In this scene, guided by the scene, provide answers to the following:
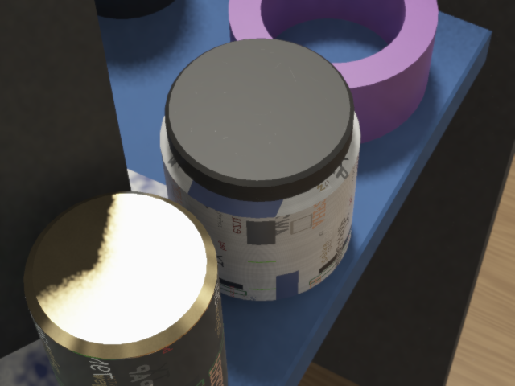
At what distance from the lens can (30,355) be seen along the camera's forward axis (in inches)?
20.45

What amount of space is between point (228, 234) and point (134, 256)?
0.232 feet

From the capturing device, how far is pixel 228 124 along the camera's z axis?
47.0 centimetres

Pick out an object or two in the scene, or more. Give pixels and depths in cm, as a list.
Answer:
- jar (264, 162): 45.9 cm

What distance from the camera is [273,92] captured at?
18.89 inches

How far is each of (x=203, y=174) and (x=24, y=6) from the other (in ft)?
0.403

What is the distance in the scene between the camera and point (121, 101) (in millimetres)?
605

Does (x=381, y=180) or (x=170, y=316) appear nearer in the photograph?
(x=170, y=316)

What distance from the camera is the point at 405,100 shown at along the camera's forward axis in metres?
0.577

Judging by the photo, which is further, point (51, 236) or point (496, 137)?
point (496, 137)

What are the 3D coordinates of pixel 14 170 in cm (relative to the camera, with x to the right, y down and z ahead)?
(-9.3, -0.8, 42.3)

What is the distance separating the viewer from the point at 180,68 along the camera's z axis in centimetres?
61.8

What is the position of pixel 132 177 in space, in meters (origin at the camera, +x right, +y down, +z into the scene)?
(-0.065, -0.008, 0.576)

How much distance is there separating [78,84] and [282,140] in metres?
0.098

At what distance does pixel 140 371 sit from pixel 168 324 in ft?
0.076

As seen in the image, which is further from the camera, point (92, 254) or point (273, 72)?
point (273, 72)

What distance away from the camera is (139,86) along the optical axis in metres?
0.611

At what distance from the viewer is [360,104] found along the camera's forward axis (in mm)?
559
